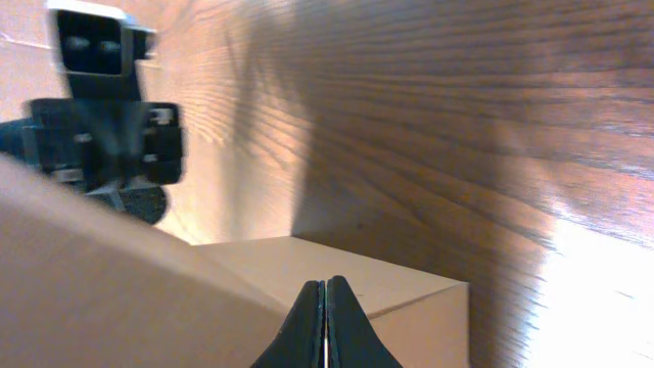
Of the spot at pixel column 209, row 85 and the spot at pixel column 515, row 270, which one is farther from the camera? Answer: the spot at pixel column 209, row 85
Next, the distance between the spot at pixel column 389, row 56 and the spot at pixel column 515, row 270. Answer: 0.148 m
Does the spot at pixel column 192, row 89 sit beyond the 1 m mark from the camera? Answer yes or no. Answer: no
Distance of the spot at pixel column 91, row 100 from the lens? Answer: 0.233 m
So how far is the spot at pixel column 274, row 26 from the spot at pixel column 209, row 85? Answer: 0.216 m
